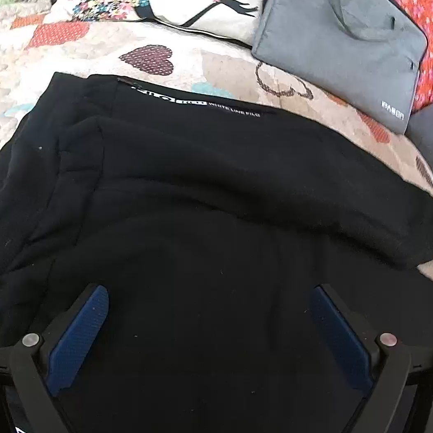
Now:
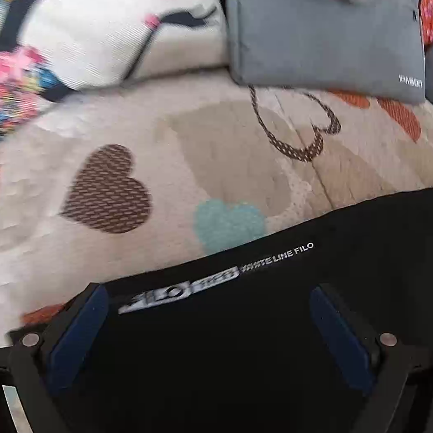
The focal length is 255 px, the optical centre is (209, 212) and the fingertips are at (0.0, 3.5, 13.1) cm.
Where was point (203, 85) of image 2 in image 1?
[230, 48]
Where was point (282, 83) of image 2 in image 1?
[283, 67]
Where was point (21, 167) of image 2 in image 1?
[102, 35]
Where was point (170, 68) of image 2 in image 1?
[215, 31]
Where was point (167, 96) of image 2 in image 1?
[206, 43]
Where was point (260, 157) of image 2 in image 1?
[246, 82]
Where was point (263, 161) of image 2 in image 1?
[247, 84]
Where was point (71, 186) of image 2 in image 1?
[130, 50]
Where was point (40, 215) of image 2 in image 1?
[104, 54]
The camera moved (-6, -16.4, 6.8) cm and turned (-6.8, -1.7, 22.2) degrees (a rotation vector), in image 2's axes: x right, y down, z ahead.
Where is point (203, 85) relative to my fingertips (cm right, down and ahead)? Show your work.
In image 1: (230, 48)
Lens distortion: too large to triangulate
Depth: about 25.1 cm
Right of the camera: about -0.7 cm
Down from the camera: about -13.7 cm
From the fingertips = (right, down, depth) - fingertips = (-0.7, -13.7, 25.1) - (0.0, 3.5, 13.1) = (-0.7, -17.2, 12.0) cm
Between the fingers? no
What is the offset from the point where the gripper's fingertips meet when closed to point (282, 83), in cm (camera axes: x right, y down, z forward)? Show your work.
In image 1: (283, 67)
Lens distortion: too large to triangulate
Depth: about 25.7 cm
Right of the camera: about 8.4 cm
Down from the camera: about -14.8 cm
From the fingertips = (right, down, depth) - fingertips = (8.4, -14.8, 25.7) - (0.0, 3.5, 13.1) = (8.4, -18.3, 12.6) cm
Between the fingers? no
